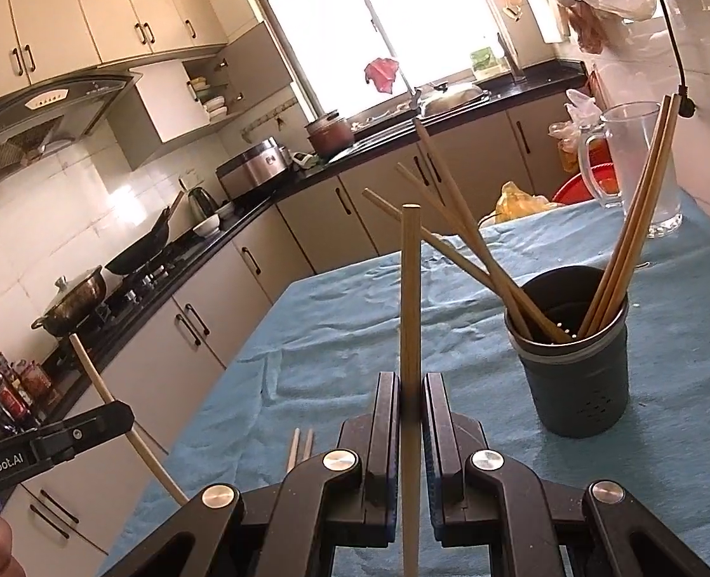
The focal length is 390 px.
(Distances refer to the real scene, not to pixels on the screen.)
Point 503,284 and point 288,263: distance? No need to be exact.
About 1596 millimetres.

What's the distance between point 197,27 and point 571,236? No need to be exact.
About 2195 millimetres, straight-line.

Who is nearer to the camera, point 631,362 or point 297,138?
I'd say point 631,362.

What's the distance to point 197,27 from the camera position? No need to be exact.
Point 197,27 sits about 1684 millimetres away.

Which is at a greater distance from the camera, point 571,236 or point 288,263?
It would be point 288,263.

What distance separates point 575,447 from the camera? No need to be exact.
It's roughly 227 millimetres from the lens.

